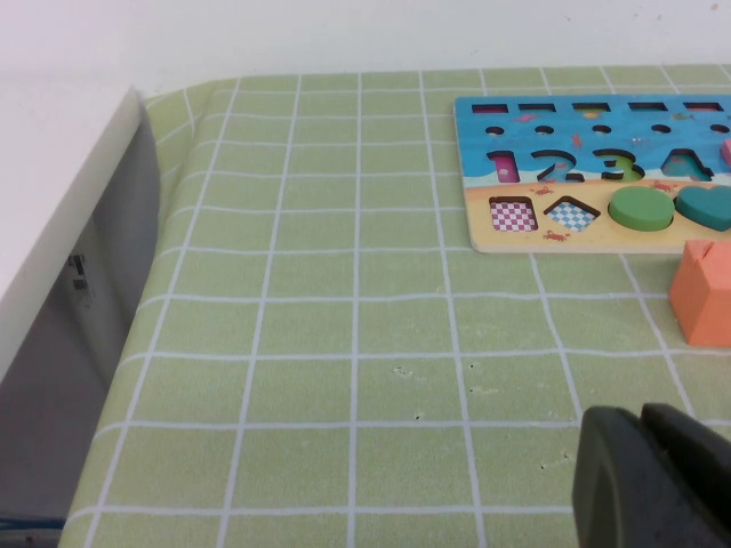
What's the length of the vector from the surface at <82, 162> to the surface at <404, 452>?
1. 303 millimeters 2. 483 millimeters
1. 303 millimeters
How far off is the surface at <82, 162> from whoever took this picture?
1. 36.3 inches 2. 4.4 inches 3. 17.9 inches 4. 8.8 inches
3. 17.9 inches
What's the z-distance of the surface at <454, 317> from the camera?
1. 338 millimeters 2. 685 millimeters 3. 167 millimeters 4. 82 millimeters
1. 338 millimeters
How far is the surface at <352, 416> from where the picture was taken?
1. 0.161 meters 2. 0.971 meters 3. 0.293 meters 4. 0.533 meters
3. 0.293 meters
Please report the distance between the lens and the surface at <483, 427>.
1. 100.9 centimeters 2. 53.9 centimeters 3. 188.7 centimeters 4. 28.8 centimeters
4. 28.8 centimeters
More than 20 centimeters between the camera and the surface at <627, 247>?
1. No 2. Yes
2. Yes
